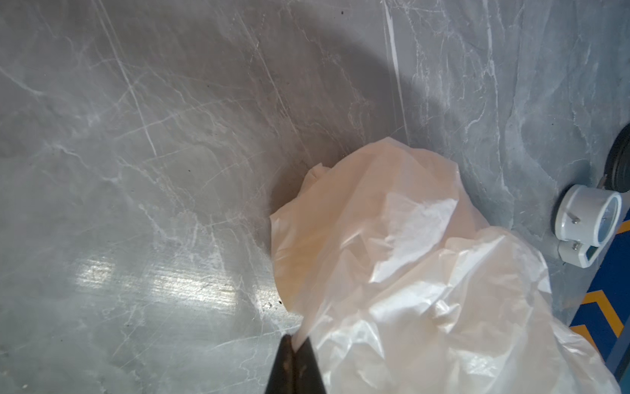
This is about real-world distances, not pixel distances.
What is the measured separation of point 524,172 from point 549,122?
69 mm

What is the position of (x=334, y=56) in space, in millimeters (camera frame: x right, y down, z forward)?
(15, -109, 217)

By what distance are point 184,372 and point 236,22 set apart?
10.78 inches

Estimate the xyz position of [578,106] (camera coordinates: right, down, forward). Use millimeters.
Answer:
(375, -120, 400)

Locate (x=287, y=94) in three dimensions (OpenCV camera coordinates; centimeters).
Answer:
(-2.4, -7.7, 20.6)

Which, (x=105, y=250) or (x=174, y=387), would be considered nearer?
(x=105, y=250)

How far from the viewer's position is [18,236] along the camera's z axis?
147 mm

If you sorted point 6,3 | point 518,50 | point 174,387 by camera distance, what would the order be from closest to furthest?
point 6,3 → point 174,387 → point 518,50

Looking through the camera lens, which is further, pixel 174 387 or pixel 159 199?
pixel 174 387

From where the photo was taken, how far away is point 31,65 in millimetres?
136

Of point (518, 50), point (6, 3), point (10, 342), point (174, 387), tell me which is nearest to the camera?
point (6, 3)

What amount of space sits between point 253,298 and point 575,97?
0.502 meters

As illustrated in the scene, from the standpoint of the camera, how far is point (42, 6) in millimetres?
133

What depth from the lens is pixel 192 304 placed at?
0.207m

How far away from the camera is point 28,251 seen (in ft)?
0.495

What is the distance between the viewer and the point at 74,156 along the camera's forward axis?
0.500ft

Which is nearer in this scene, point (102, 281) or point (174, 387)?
point (102, 281)

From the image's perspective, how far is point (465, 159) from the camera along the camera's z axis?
1.044 ft

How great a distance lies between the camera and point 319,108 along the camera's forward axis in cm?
22.1

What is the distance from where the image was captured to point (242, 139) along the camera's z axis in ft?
0.648

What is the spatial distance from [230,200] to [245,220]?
0.84 inches

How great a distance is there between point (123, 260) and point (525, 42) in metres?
0.460

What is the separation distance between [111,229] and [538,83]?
1.593ft
